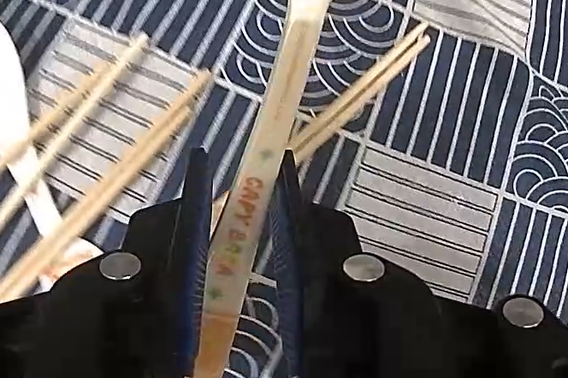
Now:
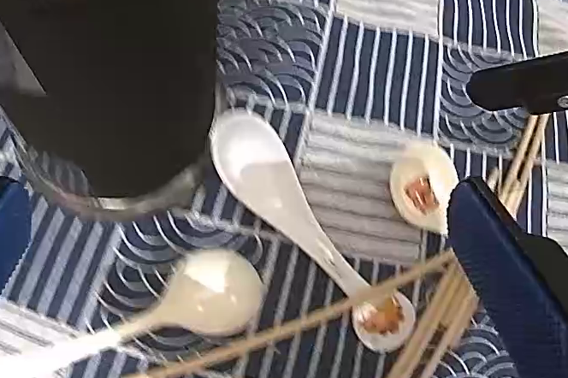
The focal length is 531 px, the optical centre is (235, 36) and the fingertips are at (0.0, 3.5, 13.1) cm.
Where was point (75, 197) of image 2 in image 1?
out of view
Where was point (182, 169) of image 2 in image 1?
out of view
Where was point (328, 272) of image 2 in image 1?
[26, 199]
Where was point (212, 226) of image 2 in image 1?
out of view
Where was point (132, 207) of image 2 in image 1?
out of view
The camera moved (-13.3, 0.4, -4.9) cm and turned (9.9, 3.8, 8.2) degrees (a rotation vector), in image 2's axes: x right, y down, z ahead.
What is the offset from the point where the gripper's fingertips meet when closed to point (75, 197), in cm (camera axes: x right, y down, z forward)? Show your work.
Same point in image 1: out of view, so can't triangulate
Depth by eye ≈ 24.3 cm
Right of the camera ≈ -7.8 cm
Down from the camera ≈ 7.8 cm
From the fingertips = (right, down, depth) - fingertips = (-7.8, 7.8, 24.3) - (0.0, 3.5, 13.1) = (-7.8, 4.3, 11.2) cm
Between the fingers? no
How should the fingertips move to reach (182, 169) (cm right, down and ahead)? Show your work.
Same point in image 1: out of view, so can't triangulate
Depth by eye ≈ 24.9 cm
Right of the camera ≈ -2.5 cm
Down from the camera ≈ 6.4 cm
From the fingertips = (right, down, depth) - fingertips = (-2.5, 6.4, 24.9) - (0.0, 3.5, 13.1) = (-2.5, 2.9, 11.8) cm
Between the fingers? no
